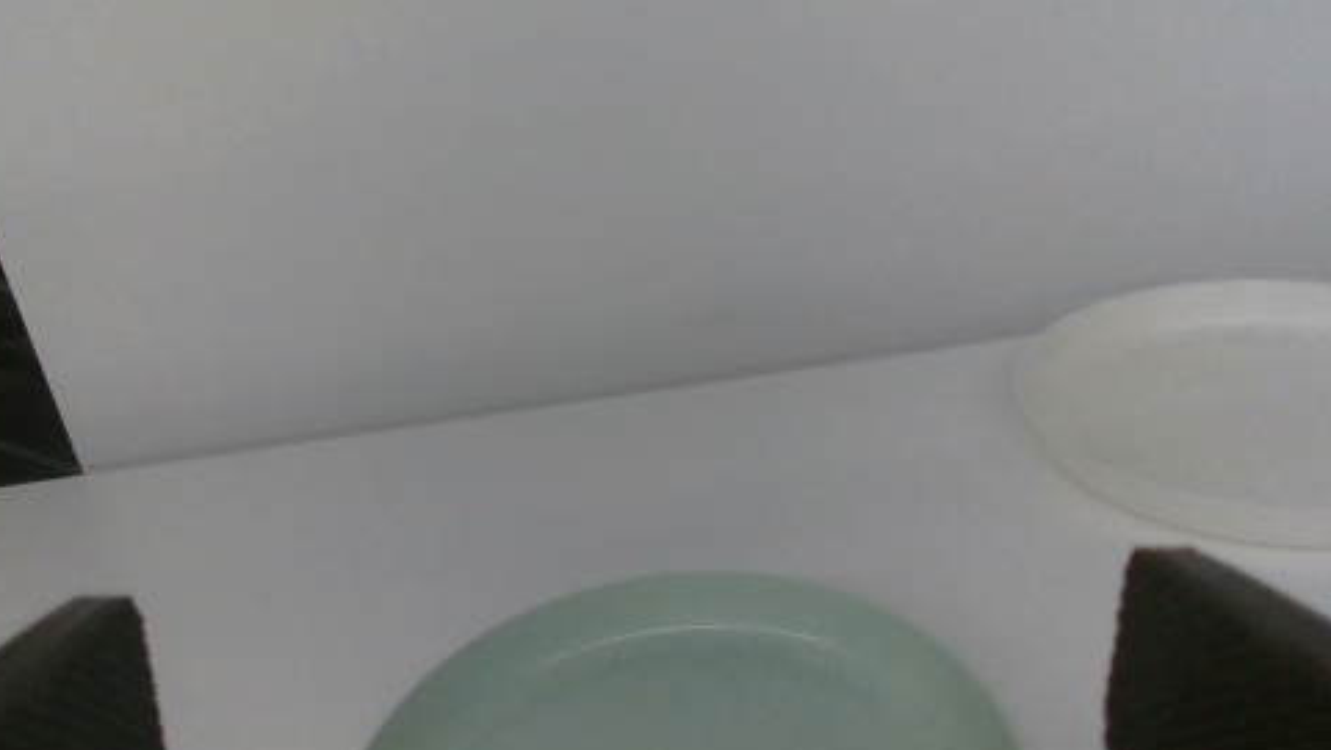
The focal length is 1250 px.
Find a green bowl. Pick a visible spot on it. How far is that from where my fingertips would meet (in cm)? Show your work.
Where the fingertips would meet: pixel (634, 667), depth: about 11.9 cm
Green bowl: pixel (690, 718), depth: about 39.4 cm
Ahead = object depth - fingertip depth = 39.4 - 11.9 = 27.5 cm
Right of the fingertips: about 2.6 cm
Down from the fingertips: about 8.2 cm
Straight-line distance = sqrt(ahead^2 + right^2 + down^2) = sqrt(27.5^2 + 2.6^2 + 8.2^2) = 28.8 cm
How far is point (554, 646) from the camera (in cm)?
42.5
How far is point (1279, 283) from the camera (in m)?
0.571
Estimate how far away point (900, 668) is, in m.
0.394
